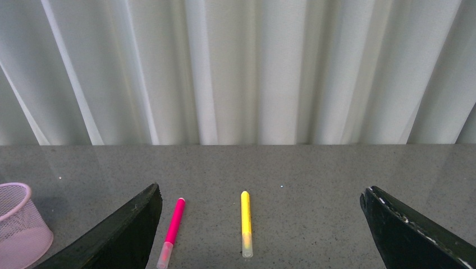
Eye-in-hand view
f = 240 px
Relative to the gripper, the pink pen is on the left.
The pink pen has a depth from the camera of 0.350 m.
